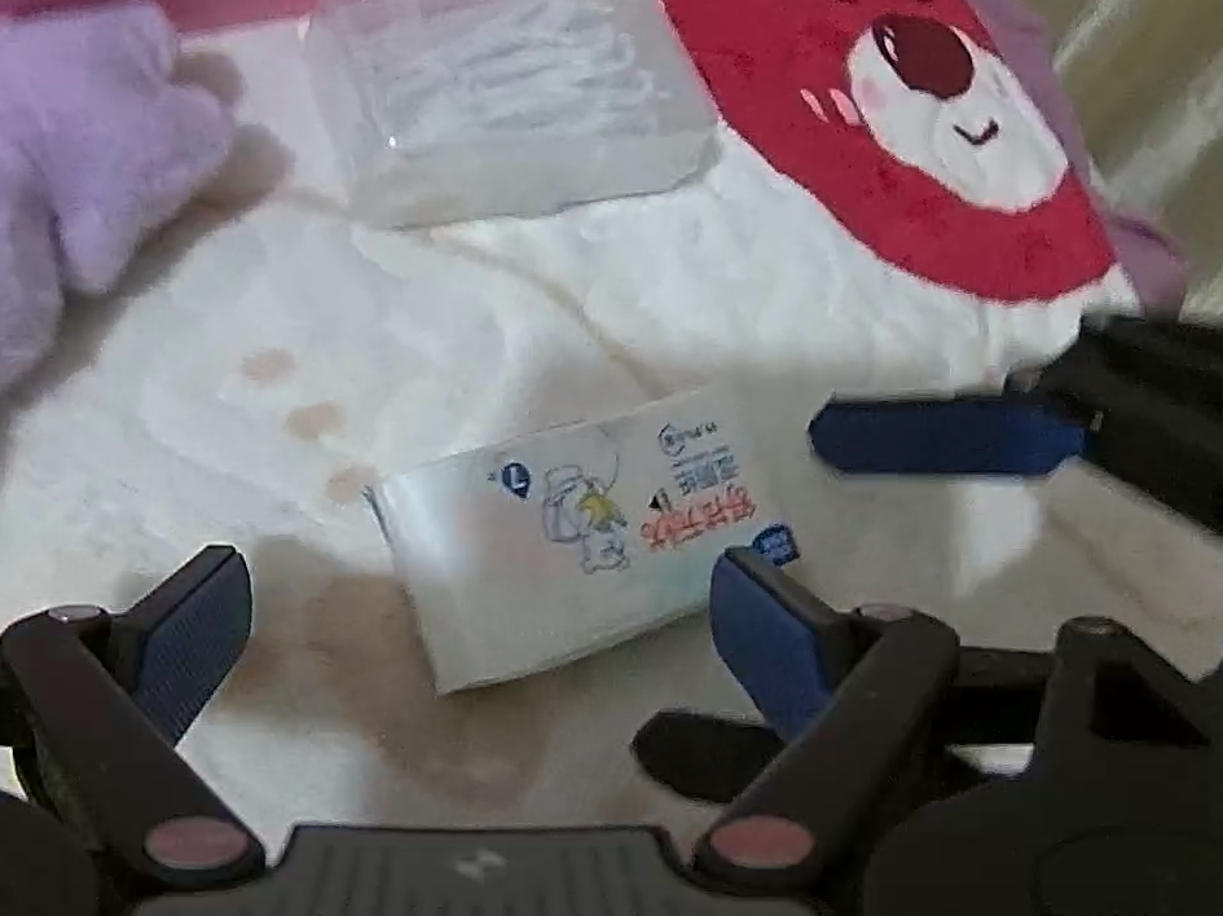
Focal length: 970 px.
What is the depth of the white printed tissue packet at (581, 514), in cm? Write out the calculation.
Physical size ≈ 4.2 cm
Endpoints: (554, 427), (621, 642)
Size in the image = √((621 − 554)² + (642 − 427)²) = 225 px
Distance = focal length × physical size / size in the image = 970 × 4.2 / 225 = 18.1 cm
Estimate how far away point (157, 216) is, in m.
0.178
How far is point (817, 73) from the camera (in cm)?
28.6
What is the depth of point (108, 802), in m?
0.063
